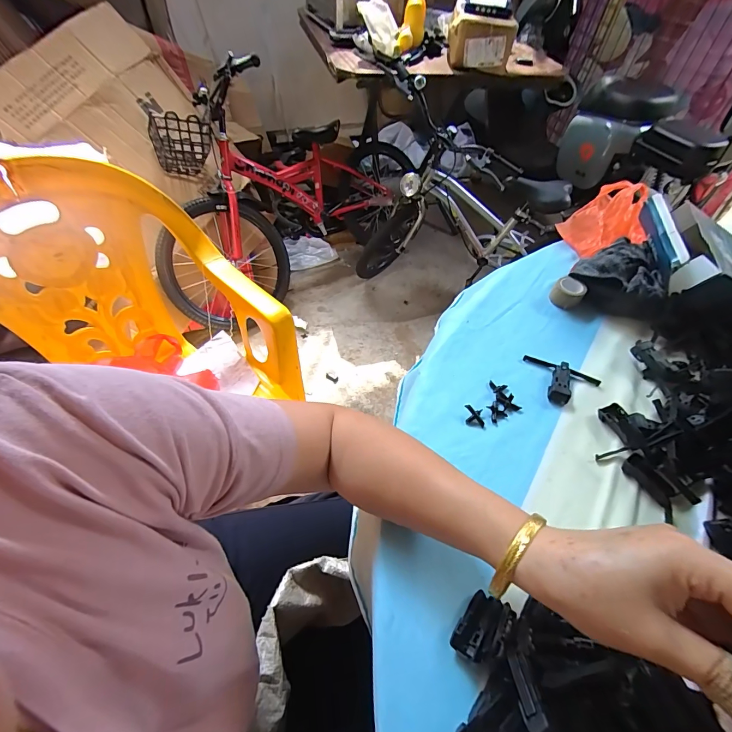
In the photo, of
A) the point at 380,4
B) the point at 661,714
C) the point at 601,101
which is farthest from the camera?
the point at 601,101

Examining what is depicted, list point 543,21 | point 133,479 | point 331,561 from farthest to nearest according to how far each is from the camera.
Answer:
1. point 543,21
2. point 331,561
3. point 133,479

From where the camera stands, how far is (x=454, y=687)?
261 millimetres

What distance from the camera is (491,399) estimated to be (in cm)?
40.1

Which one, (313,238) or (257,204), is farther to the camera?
(313,238)

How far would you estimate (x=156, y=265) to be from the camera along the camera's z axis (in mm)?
1387

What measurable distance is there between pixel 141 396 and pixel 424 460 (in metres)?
0.20

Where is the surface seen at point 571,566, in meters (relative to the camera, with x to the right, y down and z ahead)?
(0.109, 0.106, 0.195)

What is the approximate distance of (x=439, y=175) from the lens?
4.345 feet

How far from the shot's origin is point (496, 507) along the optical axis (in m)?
0.24

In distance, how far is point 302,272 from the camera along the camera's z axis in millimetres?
1831

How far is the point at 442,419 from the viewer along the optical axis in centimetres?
38.7

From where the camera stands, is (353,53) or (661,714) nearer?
(661,714)

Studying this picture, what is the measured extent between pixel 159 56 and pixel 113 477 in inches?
79.76

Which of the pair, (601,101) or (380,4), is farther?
(601,101)

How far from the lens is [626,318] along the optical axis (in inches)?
18.88

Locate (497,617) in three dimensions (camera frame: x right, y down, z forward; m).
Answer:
(0.096, 0.184, 0.270)

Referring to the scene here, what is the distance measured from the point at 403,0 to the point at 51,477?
6.680ft

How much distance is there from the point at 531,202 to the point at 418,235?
790 mm

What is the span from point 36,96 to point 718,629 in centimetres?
198.6

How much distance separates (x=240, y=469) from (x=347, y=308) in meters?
1.48

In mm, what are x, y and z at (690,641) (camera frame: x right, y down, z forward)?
(149, 126, 170)

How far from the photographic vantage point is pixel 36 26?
1.57 meters
